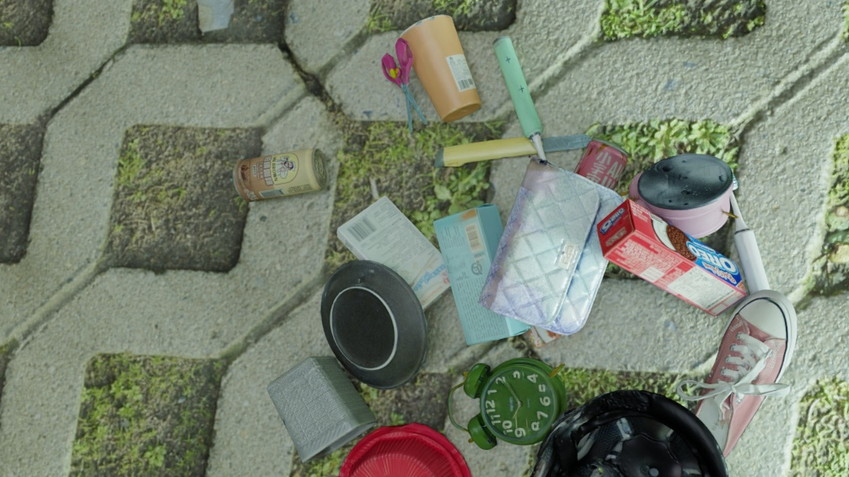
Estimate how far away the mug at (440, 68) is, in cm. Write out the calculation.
Edge pixels: (422, 19), (460, 119)
Actual size parallel to the image plane ≈ 14.2 cm
Apparent size = sqrt((460 - 422)^2 + (119 - 19)^2) = 107 px
Focal length ≈ 770 px
Distance from the camera = focal length * actual size / apparent size = 770 * 14.2 / 107 = 102.2 cm
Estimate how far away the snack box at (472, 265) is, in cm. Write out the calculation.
Edge pixels: (464, 211), (500, 340)
Actual size parallel to the image plane ≈ 17.3 cm
Apparent size = sqrt((500 - 464)^2 + (340 - 211)^2) = 134 px
Distance from the camera = focal length * actual size / apparent size = 770 * 17.3 / 134 = 99.4 cm
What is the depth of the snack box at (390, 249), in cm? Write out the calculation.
Edge pixels: (357, 214), (438, 298)
Actual size parallel to the image plane ≈ 15.6 cm
Apparent size = sqrt((438 - 357)^2 + (298 - 214)^2) = 117 px
Distance from the camera = focal length * actual size / apparent size = 770 * 15.6 / 117 = 102.7 cm
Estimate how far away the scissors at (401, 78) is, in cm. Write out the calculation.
Edge pixels: (394, 46), (413, 130)
Actual size parallel to the image plane ≈ 11.5 cm
Apparent size = sqrt((413 - 394)^2 + (130 - 46)^2) = 86 px
Distance from the camera = focal length * actual size / apparent size = 770 * 11.5 / 86 = 103.0 cm
